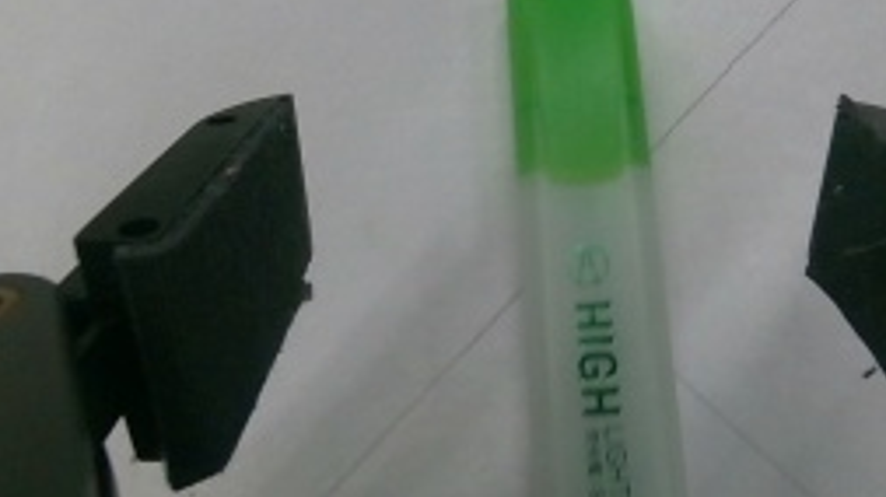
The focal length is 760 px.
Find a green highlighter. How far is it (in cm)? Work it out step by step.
Location: (597, 327)
Edges: (529, 308), (662, 301)
Apparent size = sqrt((662 - 529)**2 + (308 - 301)**2) = 133 px
Real size ~ 2.2 cm
Depth = focal length * real size / apparent size = 760 * 2.2 / 133 = 12.6 cm
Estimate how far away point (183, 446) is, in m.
0.08
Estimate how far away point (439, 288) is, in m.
0.14
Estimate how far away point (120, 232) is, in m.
0.07
